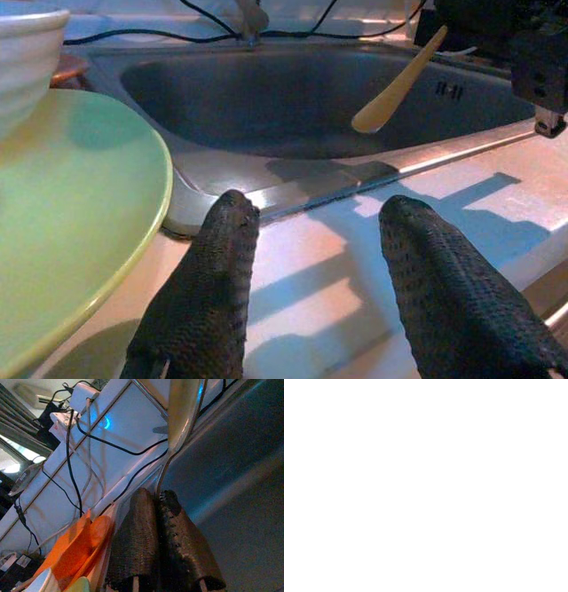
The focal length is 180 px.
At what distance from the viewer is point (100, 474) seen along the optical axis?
20.37 inches

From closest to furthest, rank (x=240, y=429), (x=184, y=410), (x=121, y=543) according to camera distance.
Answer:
1. (x=121, y=543)
2. (x=184, y=410)
3. (x=240, y=429)

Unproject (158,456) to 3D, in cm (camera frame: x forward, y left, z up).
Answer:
(48.2, -4.5, 7.1)

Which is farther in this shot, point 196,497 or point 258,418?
point 196,497

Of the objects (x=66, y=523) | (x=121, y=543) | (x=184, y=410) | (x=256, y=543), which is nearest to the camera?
(x=121, y=543)

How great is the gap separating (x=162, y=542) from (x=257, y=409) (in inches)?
15.40

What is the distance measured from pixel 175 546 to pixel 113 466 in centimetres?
46.2

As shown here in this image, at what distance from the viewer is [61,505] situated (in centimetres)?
55.3

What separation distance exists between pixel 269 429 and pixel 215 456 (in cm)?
11.2

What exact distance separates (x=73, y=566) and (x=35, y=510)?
306 millimetres

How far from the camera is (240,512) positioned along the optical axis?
0.366 metres

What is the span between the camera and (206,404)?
44.2 centimetres

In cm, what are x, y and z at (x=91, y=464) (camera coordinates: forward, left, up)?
(49.9, 14.1, 5.3)

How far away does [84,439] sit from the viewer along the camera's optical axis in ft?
1.532

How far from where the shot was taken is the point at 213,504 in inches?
16.61

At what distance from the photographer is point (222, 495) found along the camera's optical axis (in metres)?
0.415

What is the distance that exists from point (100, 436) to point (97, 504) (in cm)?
20.9

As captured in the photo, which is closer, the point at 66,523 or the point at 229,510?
the point at 229,510

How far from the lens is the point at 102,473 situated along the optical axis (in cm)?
51.7

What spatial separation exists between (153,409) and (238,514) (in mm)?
308

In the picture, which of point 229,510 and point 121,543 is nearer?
point 121,543

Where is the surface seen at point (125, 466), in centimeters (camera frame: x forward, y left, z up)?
(51.2, 4.5, 4.8)

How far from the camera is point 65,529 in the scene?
581mm
